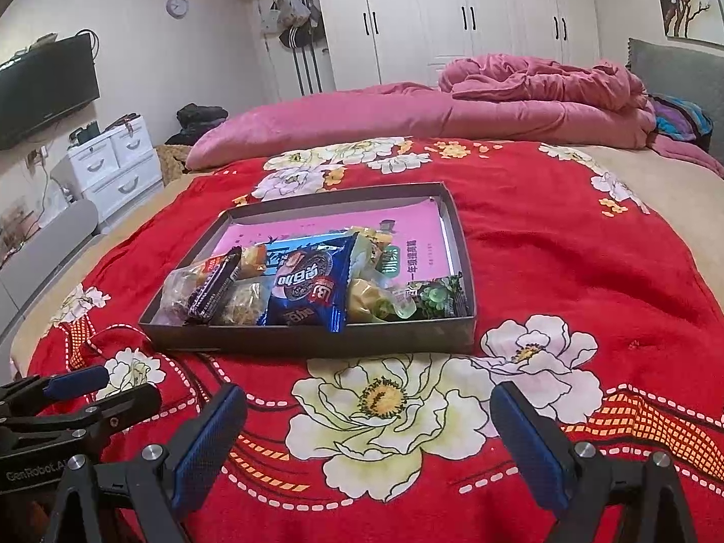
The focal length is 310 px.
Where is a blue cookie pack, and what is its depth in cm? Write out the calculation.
Pixel: (311, 284)
Edges: (304, 324), (315, 242)
Apparent size = sqrt((315 - 304)^2 + (324 - 242)^2) = 83 px
Actual size ≈ 6.0 cm
Depth = focal length * actual size / apparent size = 310 * 6.0 / 83 = 22.4 cm
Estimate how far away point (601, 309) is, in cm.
21.2
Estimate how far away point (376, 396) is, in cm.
19.3
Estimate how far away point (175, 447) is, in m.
0.067
